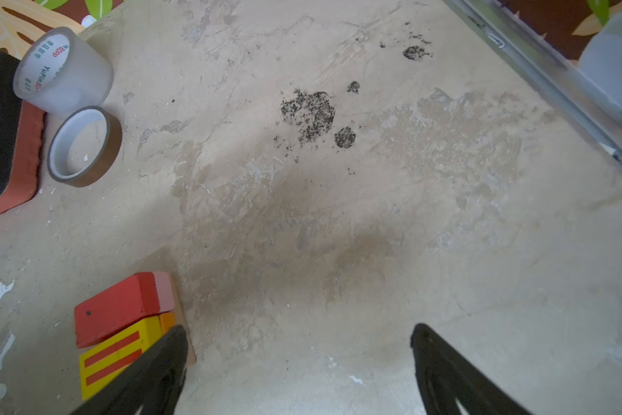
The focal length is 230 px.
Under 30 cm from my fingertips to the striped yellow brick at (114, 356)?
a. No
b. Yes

b

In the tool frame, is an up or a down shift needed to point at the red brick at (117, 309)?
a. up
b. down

b

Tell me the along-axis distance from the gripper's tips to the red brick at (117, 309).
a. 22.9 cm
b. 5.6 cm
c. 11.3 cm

b

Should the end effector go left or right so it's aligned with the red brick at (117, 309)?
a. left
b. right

a

